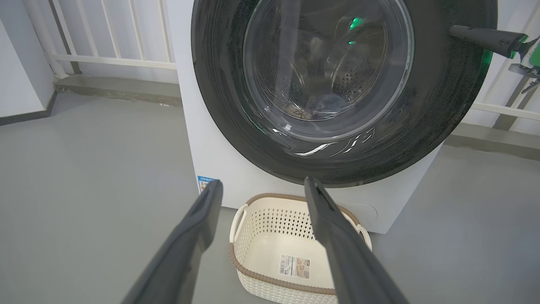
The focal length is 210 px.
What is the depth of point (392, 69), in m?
0.36
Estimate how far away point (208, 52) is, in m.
0.36
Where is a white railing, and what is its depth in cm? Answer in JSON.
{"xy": [57, 57], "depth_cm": 123.6}
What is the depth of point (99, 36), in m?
1.17
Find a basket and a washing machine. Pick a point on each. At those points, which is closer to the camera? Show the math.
Basket: pixel (276, 251), depth ~ 53.3 cm
Washing machine: pixel (330, 85), depth ~ 41.5 cm
Comparison: 41.5 < 53.3
Answer: washing machine
